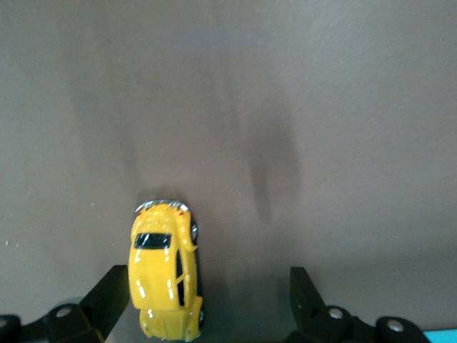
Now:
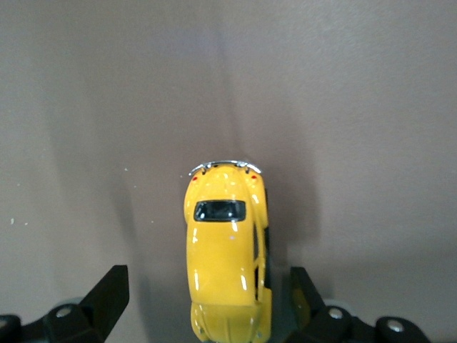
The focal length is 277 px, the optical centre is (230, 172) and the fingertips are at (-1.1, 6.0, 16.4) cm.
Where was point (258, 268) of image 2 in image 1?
[182, 282]
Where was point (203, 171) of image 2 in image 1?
[147, 208]
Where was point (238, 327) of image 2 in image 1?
[171, 327]
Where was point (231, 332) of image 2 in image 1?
[167, 330]
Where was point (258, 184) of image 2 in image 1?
[185, 219]
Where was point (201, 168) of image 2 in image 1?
[145, 205]
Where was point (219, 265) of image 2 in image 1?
[152, 281]
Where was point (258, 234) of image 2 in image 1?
[181, 256]
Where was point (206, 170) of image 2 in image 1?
[148, 207]
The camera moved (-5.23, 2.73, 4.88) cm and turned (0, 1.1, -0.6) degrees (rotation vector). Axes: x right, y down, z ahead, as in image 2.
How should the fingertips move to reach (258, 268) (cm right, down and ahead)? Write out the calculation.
Same point in image 1: (182, 282)
Lens distortion: small
Without the rotation = (182, 282) rotated by (0, -1.1, 0.6) degrees = (175, 282)
Shift in x = 175 - 258 = -83 px
Pixels from centre = 175 - 230 = -55 px
Depth = (focal length * move right - pixels from centre * move ahead) / shift = (277 * (-5.23) - (-55) * 4.88) / (-83) = (-1448.71 - (-268.4)) / (-83) = -1180.31 / (-83) = 14.2 cm
Right of the camera = (x - centre x) * depth / focal length = (258 - 230) * 14.2 / 277 = 1.4 cm
Down from the camera = (y - centre y) * depth / focal length = (268 - 172) * 14.2 / 277 = 4.9 cm
Offset = (right, down, depth) - fingertips = (1.4, 4.9, 14.2) - (-1.1, 6.0, 16.4) = (2.5, -1.1, -2.2) cm
If I closed now, would that point be between the fingertips? maybe
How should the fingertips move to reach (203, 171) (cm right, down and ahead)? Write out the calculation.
Same point in image 1: (147, 208)
Lens distortion: small
Without the rotation = (147, 208) rotated by (0, -1.1, 0.6) degrees = (141, 207)
Shift in x = 141 - 203 = -62 px
Pixels from centre = 141 - 230 = -89 px
Depth = (focal length * move right - pixels from centre * move ahead) / shift = (277 * (-5.23) - (-89) * 4.88) / (-62) = (-1448.71 - (-434.32)) / (-62) = -1014.39 / (-62) = 16.4 cm
Right of the camera = (x - centre x) * depth / focal length = (203 - 230) * 16.4 / 277 = -1.6 cm
Down from the camera = (y - centre y) * depth / focal length = (171 - 172) * 16.4 / 277 = -0.1 cm
Offset = (right, down, depth) - fingertips = (-1.6, -0.1, 16.4) - (-1.1, 6.0, 16.4) = (-0.5, -6.1, 0.0) cm
If I closed now, would that point be between the fingertips? no
